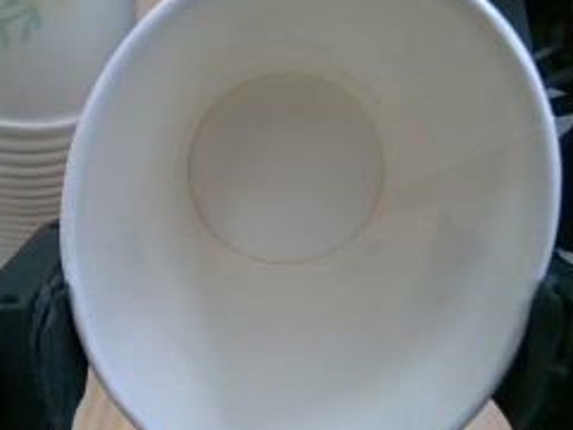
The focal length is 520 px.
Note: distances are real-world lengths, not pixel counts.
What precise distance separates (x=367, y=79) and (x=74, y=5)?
7.4 centimetres

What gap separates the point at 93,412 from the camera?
19.3 cm

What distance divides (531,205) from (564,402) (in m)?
0.03

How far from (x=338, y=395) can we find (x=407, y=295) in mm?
22

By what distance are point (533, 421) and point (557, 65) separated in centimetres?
12.3

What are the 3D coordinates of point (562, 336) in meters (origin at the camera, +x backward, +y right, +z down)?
(-0.076, 0.038, 0.017)

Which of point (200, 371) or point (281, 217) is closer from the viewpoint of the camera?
point (200, 371)

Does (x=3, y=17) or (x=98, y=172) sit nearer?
(x=98, y=172)

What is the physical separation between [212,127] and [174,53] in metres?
0.04

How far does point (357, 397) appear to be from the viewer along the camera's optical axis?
8.8cm

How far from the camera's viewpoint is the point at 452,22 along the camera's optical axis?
0.248ft

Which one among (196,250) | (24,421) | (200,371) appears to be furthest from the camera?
(196,250)

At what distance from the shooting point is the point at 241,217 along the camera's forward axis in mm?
126

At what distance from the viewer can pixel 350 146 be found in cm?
11.5

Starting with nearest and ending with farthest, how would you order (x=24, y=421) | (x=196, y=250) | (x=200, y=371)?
(x=24, y=421) < (x=200, y=371) < (x=196, y=250)

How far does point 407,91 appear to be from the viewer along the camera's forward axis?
93 mm

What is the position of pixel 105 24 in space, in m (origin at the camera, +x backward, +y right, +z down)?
(-0.133, -0.048, -0.050)

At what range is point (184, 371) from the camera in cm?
8.6

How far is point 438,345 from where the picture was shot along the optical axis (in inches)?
3.52

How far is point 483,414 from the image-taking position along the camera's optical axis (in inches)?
10.17

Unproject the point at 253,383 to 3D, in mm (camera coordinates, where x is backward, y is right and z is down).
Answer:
(-90, -6, 30)

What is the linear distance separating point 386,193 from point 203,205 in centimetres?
4.3

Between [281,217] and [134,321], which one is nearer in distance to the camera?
[134,321]
